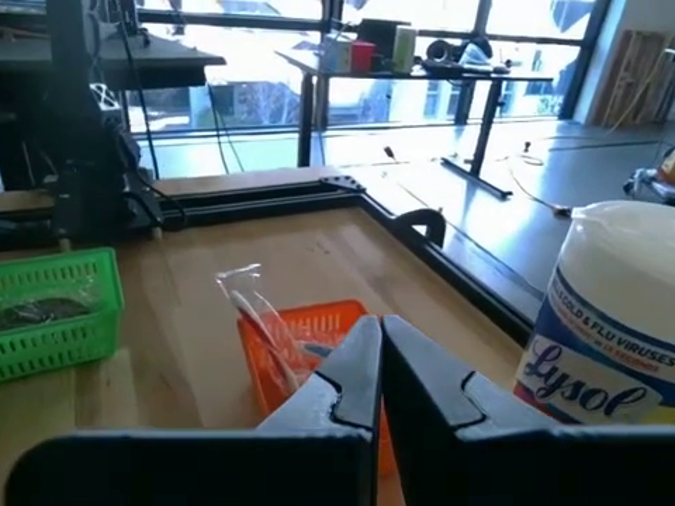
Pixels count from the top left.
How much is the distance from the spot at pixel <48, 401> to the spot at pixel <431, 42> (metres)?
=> ~2.830 m
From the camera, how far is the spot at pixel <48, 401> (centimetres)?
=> ~36.3 cm
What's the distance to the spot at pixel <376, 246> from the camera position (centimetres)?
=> ~63.2 cm
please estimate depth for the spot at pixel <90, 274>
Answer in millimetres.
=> ~458 mm
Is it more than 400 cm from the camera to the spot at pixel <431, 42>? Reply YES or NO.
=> NO
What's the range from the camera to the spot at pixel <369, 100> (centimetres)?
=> ~391.8 cm
